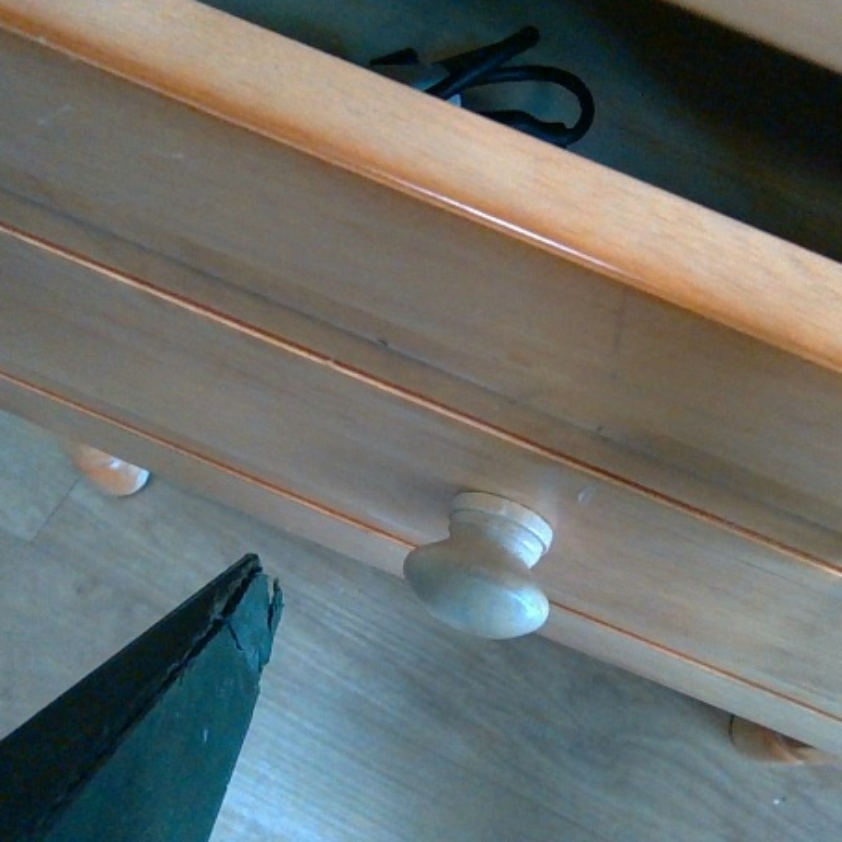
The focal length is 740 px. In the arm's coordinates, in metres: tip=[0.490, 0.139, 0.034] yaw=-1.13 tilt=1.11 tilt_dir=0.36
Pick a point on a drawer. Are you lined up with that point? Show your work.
Drawer: pixel (196, 238)
Going straight down, the gripper lands at: (540, 593)
Error right in the image ≈ -0.048 m
Error up in the image ≈ 0.024 m
Image right, in the arm's axes = (cos(yaw), sin(yaw)) = (cos(-1.13), sin(-1.13)) = (0.427, -0.904)
Image up, in the arm's axes = (-sin(yaw), cos(yaw)) = (0.904, 0.427)
Move = error right × image right + error up × image up = -0.048 × (0.427, -0.904) + 0.024 × (0.904, 0.427) = (0.001, 0.054) m
Target = tip + move = (0.490, 0.139) + (0.001, 0.054) = (0.491, 0.193) m
Length of the move = √(0.001² + 0.054²) = 0.054 m
Lined up (within 0.02 m)? 0.054 ≥ 0.02, so no
